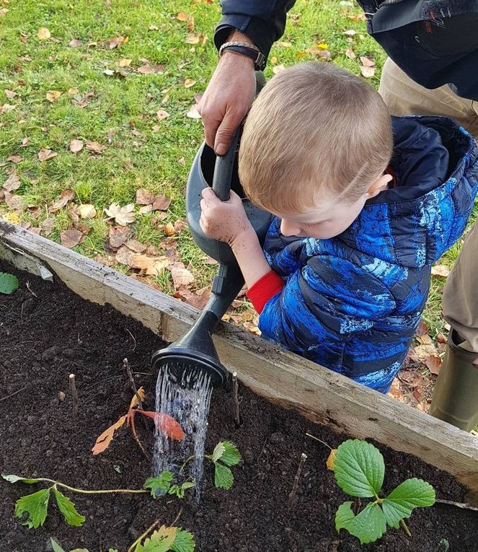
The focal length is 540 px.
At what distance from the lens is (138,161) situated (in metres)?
3.43

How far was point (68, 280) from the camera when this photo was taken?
6.37 ft

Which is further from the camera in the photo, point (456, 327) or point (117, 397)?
point (456, 327)

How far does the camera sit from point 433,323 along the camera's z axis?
8.75 ft

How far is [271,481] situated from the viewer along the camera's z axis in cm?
154

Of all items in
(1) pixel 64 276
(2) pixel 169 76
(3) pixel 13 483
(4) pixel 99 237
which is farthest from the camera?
(2) pixel 169 76

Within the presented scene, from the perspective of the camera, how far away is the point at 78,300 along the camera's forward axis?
76.7 inches

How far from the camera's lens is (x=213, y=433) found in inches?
64.0

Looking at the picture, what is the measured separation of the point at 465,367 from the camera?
203 centimetres

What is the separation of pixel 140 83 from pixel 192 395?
314cm

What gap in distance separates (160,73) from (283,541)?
142 inches

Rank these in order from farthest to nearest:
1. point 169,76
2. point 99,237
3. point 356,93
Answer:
point 169,76 > point 99,237 > point 356,93

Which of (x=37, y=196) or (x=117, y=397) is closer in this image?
(x=117, y=397)

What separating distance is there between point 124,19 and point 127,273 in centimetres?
283

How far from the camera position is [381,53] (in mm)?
4188

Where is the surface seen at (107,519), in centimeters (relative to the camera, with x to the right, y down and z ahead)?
(-35, 65, 145)

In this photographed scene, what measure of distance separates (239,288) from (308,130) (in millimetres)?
677

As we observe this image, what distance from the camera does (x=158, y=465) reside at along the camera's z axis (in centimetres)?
155

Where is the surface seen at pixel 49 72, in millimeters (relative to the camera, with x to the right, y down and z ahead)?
(-1441, -1545, 4137)

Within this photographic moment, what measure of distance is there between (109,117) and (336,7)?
91.4 inches

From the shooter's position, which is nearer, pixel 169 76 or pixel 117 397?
pixel 117 397

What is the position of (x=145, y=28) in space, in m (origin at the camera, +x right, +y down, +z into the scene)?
(-0.77, -2.06, 4.54)

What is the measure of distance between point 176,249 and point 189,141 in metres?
0.96
